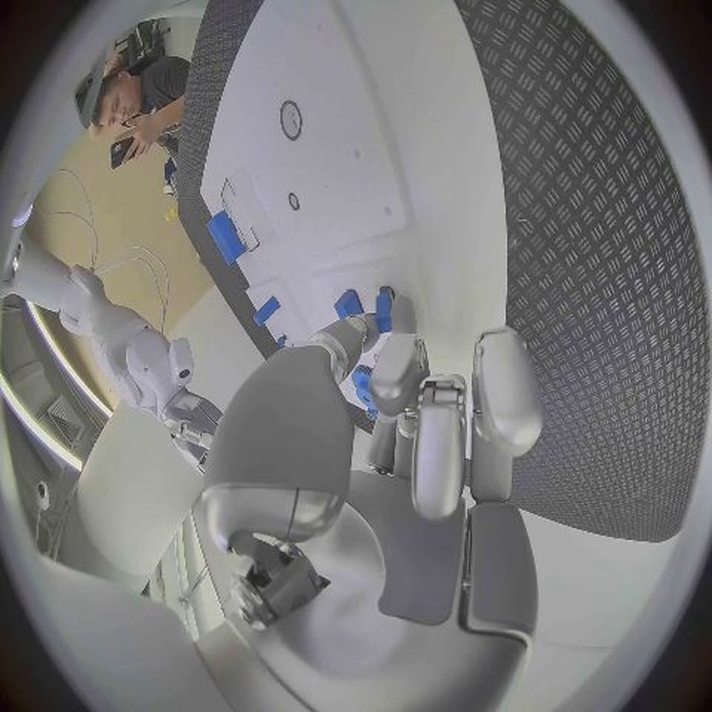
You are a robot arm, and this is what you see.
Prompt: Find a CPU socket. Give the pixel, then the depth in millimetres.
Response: I can't spot any CPU socket.

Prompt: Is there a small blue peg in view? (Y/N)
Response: Y.

